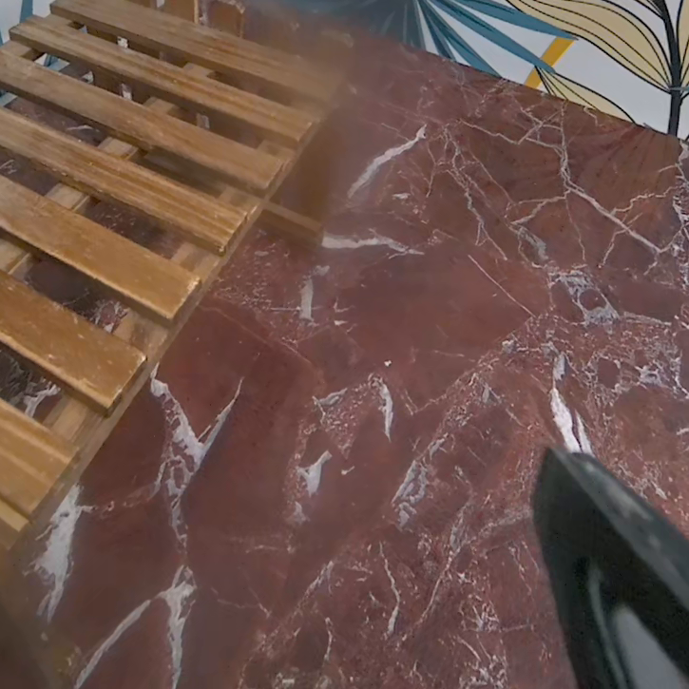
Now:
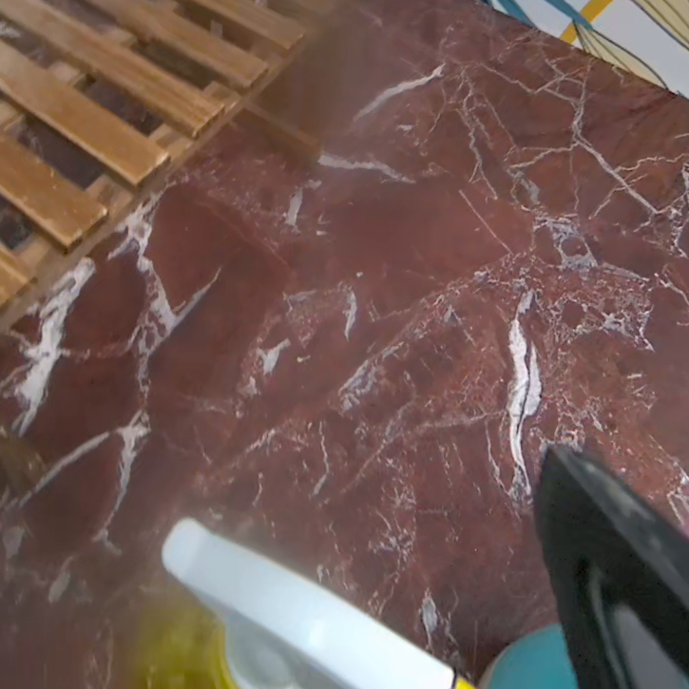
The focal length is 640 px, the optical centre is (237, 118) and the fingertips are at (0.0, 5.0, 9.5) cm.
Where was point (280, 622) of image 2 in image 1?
out of view
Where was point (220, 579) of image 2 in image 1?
out of view
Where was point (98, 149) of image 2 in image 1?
[121, 283]
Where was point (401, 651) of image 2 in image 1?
out of view
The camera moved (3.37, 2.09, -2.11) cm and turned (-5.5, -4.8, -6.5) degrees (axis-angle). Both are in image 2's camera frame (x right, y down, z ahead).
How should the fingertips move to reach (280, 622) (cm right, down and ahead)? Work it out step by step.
Same point in image 1: out of view, so can't triangulate
Depth by eye ≈ 15.8 cm
Right of the camera ≈ 1.1 cm
Down from the camera ≈ 11.7 cm
From the fingertips = (right, down, depth) - fingertips = (1.1, 11.7, 15.8) - (0.0, 5.0, 9.5) = (1.1, 6.7, 6.3) cm
Between the fingers? no
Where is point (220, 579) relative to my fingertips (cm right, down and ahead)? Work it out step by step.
Same point in image 1: out of view, so can't triangulate
Depth by eye ≈ 17.2 cm
Right of the camera ≈ -0.5 cm
Down from the camera ≈ 11.6 cm
From the fingertips = (right, down, depth) - fingertips = (-0.5, 11.6, 17.2) - (0.0, 5.0, 9.5) = (-0.5, 6.6, 7.7) cm
Between the fingers? no
